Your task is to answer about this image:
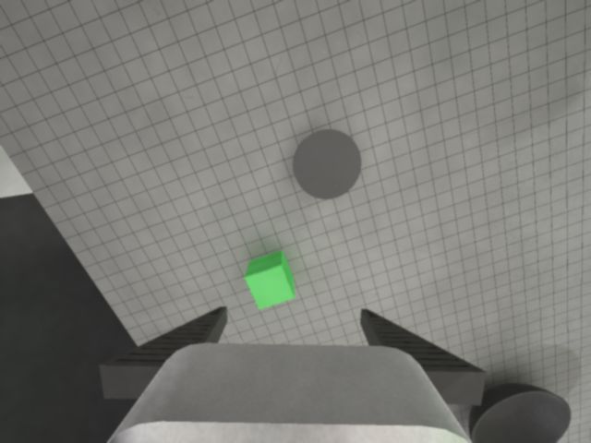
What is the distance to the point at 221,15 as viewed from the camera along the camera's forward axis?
6.11 inches

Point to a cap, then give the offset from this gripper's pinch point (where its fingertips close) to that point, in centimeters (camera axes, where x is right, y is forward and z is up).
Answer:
(327, 163), offset (2.5, 3.4, 9.9)

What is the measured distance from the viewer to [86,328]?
531 millimetres

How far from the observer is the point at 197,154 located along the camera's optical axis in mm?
179

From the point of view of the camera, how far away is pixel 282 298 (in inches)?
7.18

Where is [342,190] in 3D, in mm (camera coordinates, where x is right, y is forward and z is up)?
(36, 180, 24)

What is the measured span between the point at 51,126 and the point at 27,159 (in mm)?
32

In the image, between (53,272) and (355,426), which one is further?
(53,272)

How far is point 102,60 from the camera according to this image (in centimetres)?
15.9

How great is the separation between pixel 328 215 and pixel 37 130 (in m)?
0.225

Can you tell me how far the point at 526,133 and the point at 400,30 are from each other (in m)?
0.130

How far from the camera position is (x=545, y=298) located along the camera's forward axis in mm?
231

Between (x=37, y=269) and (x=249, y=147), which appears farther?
(x=37, y=269)

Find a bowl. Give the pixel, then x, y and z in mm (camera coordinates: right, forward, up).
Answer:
[519, 415], at (257, 268, -223)

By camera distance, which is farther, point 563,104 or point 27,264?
point 27,264

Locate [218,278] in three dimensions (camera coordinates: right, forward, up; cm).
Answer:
(-6.9, 20.8, -5.1)

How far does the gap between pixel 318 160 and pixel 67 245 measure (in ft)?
2.232

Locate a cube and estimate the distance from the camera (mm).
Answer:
(270, 280), 177 mm

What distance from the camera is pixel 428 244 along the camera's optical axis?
0.209 metres

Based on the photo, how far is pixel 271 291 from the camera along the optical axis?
18.0cm
